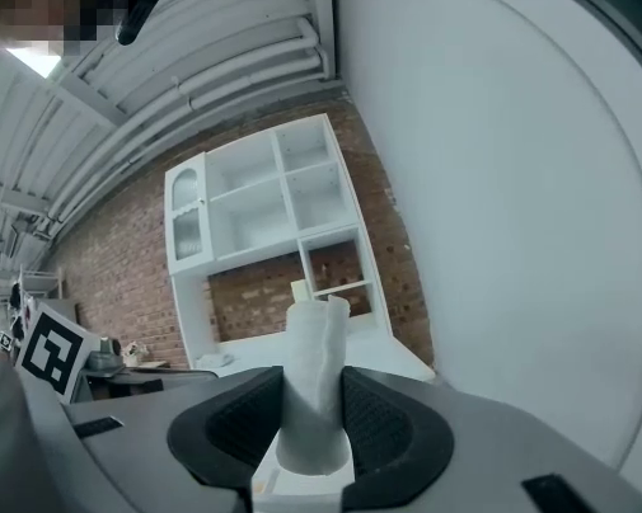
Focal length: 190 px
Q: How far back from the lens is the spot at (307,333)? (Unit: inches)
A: The spot at (307,333) sits about 4.0 in away.
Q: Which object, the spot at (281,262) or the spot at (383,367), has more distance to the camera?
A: My answer is the spot at (281,262).
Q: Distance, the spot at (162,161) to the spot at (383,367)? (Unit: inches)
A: roughly 84.2 in
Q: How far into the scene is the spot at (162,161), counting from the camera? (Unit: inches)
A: Roughly 52.3 in from the viewpoint.
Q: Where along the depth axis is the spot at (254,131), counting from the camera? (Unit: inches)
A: The spot at (254,131) sits about 50.6 in away.
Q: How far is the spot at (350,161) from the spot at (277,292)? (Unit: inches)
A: Approximately 37.3 in.
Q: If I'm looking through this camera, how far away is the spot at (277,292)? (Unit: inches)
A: 43.2 in or so.
